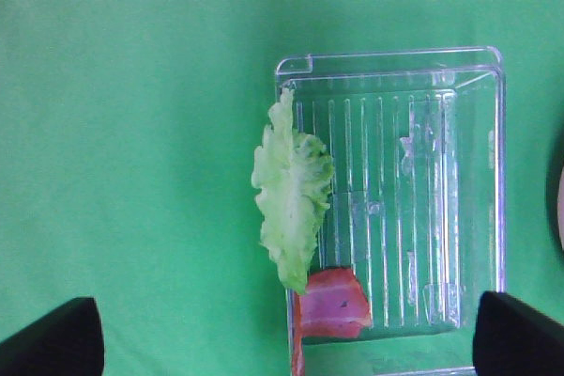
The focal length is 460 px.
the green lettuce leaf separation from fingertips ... 0.194 meters
